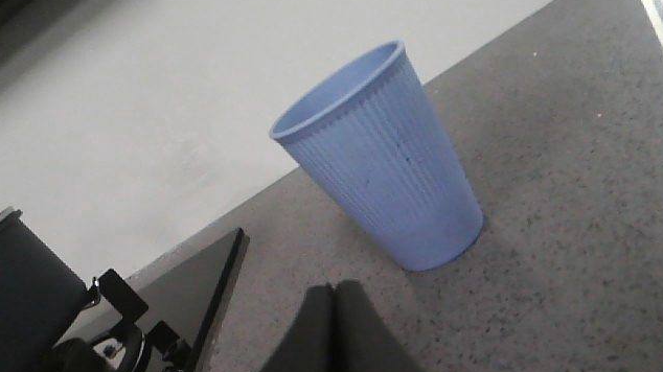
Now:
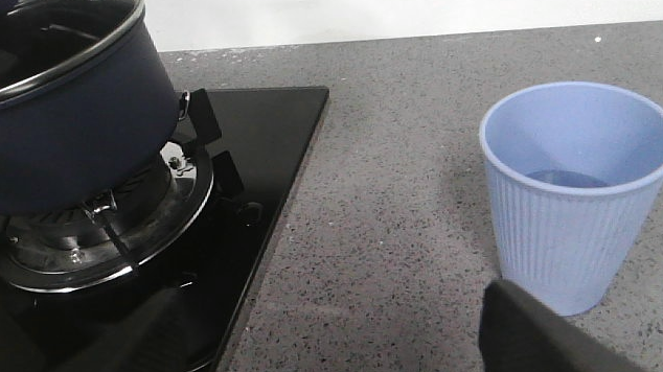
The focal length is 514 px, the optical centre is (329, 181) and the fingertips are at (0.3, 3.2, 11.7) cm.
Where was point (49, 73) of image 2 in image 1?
out of view
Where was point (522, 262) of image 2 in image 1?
[370, 218]
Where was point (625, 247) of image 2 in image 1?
[435, 150]
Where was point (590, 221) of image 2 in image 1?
[366, 134]
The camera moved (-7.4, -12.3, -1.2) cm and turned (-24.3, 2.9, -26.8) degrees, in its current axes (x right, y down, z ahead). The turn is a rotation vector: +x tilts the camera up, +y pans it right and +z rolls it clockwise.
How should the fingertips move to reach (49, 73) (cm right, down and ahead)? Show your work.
Match in image 1: out of view, so can't triangulate
Depth ≈ 27.8 cm
Right of the camera = (x - centre x) × depth / focal length = (49 - 329) × 27.8 / 514 = -15.1 cm
Down from the camera = (y - centre y) × depth / focal length = (73 - 181) × 27.8 / 514 = -5.8 cm
Offset = (right, down, depth) - fingertips = (-15.1, -5.8, 27.8) - (0.3, 3.2, 11.7) = (-15.4, -9.0, 16.1) cm
Would the fingertips close on that exact spot? no
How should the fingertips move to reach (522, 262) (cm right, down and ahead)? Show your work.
Match in image 1: (370, 218)
Lens distortion: small
With the camera's turn undone = (370, 218) rotated by (24.3, -2.9, 26.8) degrees = (376, 10)
Parallax in y = 10 - 262 = -252 px
Pixels from centre = 10 - 181 = -171 px
Depth = (focal length × move down - pixels from centre × move ahead) / parallax = (514 × (-12.3) - (-171) × (-1.2)) / (-252) = (-6322.2 - 205.2) / (-252) = -6527.4 / (-252) = 25.9 cm
Right of the camera = (x - centre x) × depth / focal length = (522 - 329) × 25.9 / 514 = 9.7 cm
Down from the camera = (y - centre y) × depth / focal length = (262 - 181) × 25.9 / 514 = 4.1 cm
Offset = (right, down, depth) - fingertips = (9.7, 4.1, 25.9) - (0.3, 3.2, 11.7) = (9.4, 0.9, 14.2) cm
Would the fingertips close on that exact spot? no
